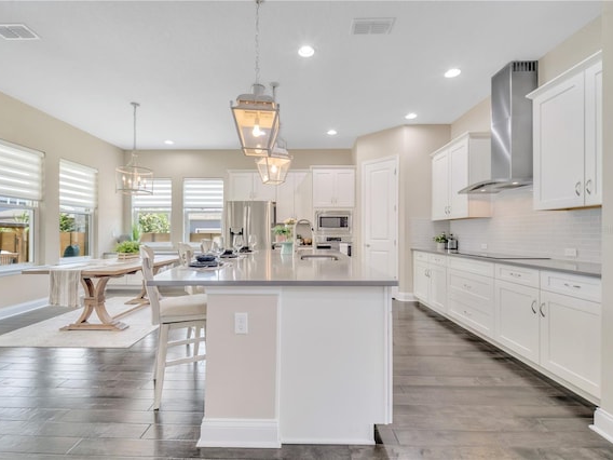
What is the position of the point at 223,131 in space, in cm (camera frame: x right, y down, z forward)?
(-145, -173, 562)

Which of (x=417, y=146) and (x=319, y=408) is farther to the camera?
(x=417, y=146)

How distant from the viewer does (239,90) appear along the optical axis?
398cm

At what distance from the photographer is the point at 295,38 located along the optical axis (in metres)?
2.95

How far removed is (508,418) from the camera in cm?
203

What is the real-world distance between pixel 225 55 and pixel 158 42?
62 cm

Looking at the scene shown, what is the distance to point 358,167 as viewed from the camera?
612 centimetres

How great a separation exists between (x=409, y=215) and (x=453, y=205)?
92cm

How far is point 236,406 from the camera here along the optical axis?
1.73 meters

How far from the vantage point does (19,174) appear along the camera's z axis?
4.39 m

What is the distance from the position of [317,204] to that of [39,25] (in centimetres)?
453

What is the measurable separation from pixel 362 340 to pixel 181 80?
11.6 ft

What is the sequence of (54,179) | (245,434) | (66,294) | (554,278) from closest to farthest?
(245,434)
(554,278)
(66,294)
(54,179)

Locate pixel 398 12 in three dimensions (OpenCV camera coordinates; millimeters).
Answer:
(741, -1751, 2622)

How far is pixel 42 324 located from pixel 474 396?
4.63 metres

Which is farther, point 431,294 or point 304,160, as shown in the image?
point 304,160

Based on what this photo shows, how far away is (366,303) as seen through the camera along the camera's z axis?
5.80 feet

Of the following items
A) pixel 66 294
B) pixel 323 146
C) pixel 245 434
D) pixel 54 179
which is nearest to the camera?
pixel 245 434

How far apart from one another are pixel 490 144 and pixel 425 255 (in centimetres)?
172

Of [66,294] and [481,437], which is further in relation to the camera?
[66,294]

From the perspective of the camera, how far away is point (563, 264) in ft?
8.79

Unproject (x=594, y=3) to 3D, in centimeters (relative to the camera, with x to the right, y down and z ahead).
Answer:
(224, -176, 259)

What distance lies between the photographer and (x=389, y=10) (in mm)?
2592
